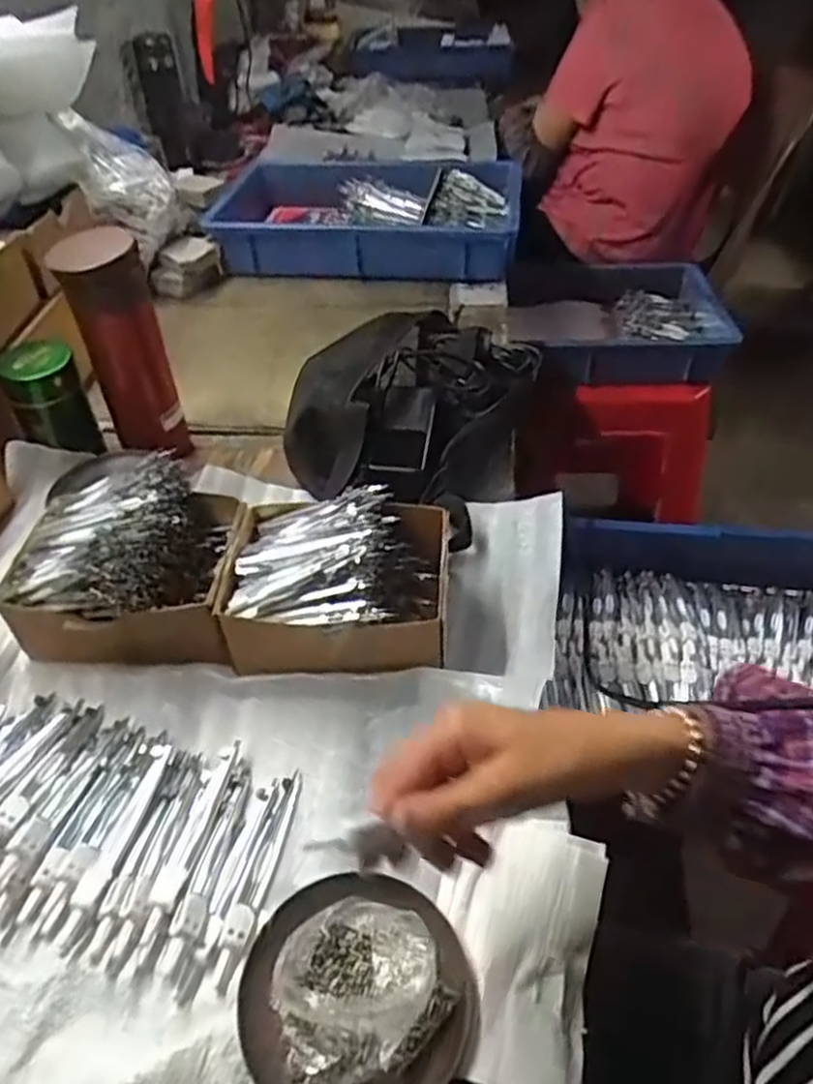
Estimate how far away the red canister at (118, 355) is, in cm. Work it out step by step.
Opposite edges: (80, 230), (177, 455)
True size ≈ 22.8 cm
Size in pixels = √((177 - 80)² + (455 - 230)²) = 245 px
Focal length ≈ 730 px
Distance from the camera = focal length · true size / size in pixels = 730 · 22.8 / 245 = 67.9 cm
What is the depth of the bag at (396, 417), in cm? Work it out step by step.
Opposite edges: (301, 368), (508, 446)
True size ≈ 21.9 cm
Size in pixels = √((508 - 301)² + (446 - 368)²) = 221 px
Distance from the camera = focal length · true size / size in pixels = 730 · 21.9 / 221 = 72.3 cm
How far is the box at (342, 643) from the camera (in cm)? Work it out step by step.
Opposite edges: (217, 591), (447, 590)
True size ≈ 17.4 cm
Size in pixels = √((447 - 217)² + (591 - 590)²) = 230 px
Distance from the camera = focal length · true size / size in pixels = 730 · 17.4 / 230 = 55.2 cm
